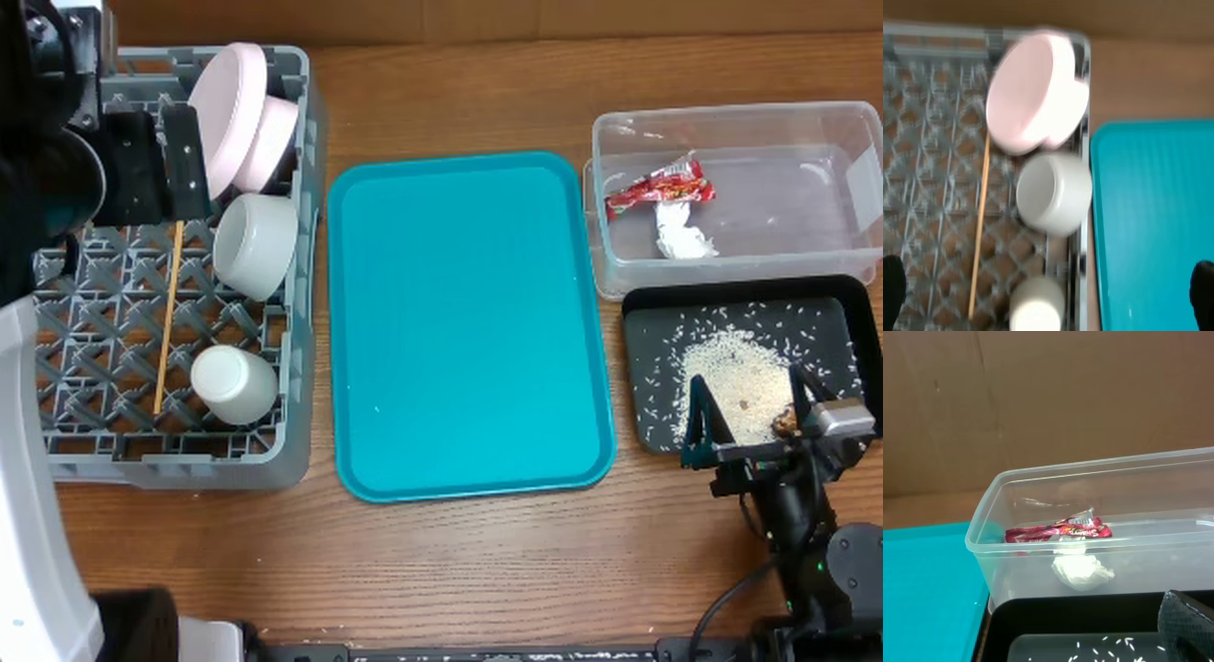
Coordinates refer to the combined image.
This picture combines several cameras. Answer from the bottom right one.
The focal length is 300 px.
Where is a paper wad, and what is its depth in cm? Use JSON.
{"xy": [1081, 571], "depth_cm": 26.8}
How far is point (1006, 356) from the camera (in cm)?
52.8
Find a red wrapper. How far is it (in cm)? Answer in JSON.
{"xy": [1059, 530], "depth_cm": 38.6}
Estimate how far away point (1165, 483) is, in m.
0.410
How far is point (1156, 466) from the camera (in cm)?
40.0
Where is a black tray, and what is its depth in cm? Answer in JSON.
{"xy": [1109, 607], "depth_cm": 27.7}
